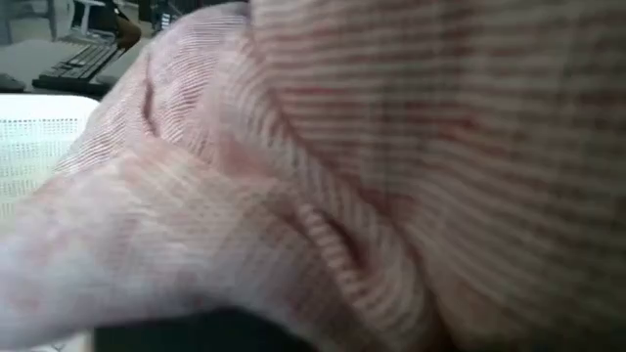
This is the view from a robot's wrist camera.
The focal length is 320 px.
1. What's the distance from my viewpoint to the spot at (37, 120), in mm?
It's 346 mm away.
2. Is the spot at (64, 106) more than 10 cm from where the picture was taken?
yes
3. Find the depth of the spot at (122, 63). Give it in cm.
Approximately 79.1 cm.
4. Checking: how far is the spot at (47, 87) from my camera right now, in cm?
Close to 67.8 cm.
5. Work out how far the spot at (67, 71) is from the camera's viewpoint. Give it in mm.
726 mm, roughly.
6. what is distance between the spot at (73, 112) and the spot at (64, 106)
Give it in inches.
Roughly 0.4 in in a straight line.
